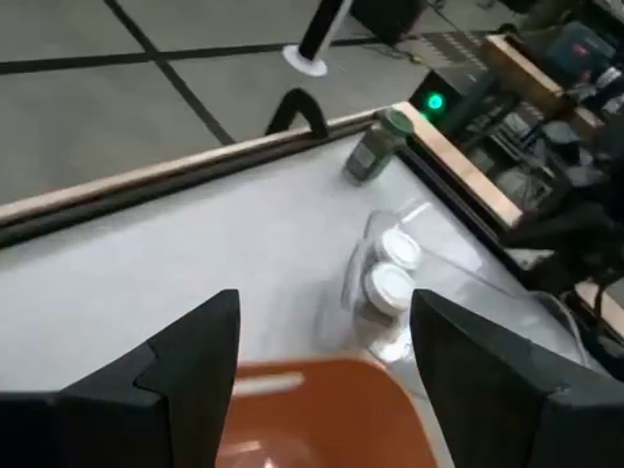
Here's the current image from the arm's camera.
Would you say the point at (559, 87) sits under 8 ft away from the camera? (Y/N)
Y
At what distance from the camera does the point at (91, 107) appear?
5.3 ft
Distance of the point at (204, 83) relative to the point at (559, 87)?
4.9 ft
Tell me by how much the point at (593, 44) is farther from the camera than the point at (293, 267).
3.6 ft
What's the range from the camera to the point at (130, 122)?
5.4 ft
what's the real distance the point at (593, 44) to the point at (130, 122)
5.8 ft
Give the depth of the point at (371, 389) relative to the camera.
1.0 ft
